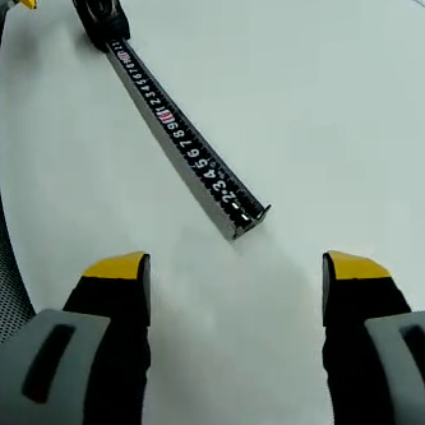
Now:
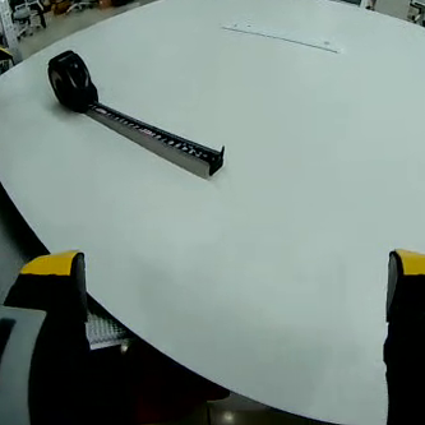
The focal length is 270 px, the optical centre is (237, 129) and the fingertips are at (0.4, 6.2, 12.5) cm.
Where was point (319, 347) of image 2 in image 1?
out of view
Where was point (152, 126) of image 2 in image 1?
[178, 109]
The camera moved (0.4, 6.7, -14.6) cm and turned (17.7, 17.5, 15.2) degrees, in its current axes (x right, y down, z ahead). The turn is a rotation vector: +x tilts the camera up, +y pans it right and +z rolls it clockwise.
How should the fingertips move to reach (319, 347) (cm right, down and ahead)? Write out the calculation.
Match in image 1: out of view, so can't triangulate
Depth by eye ~ 14.6 cm
Right of the camera ~ 6.1 cm
Down from the camera ~ 16.3 cm
From the fingertips = (right, down, depth) - fingertips = (6.1, 16.3, 14.6) - (0.4, 6.2, 12.5) = (5.7, 10.1, 2.1) cm
Between the fingers? no
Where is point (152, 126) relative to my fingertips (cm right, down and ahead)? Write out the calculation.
Match in image 1: (178, 109)
Lens distortion: small
Without the rotation = (178, 109) rotated by (-17.7, -17.5, -15.2) degrees = (87, 228)
Shift in y = 228 - 126 = 102 px
Pixels from centre = 228 - 129 = 99 px
Depth = (focal length * move down - pixels from centre * move ahead) / shift = (270 * 6.7 - 99 * (-14.6)) / 102 = (1809 - (-1445.4)) / 102 = 3254.4 / 102 = 31.9 cm
Right of the camera ~ -10.4 cm
Down from the camera ~ -0.4 cm
From the fingertips = (right, down, depth) - fingertips = (-10.4, -0.4, 31.9) - (0.4, 6.2, 12.5) = (-10.8, -6.6, 19.4) cm
Between the fingers? no
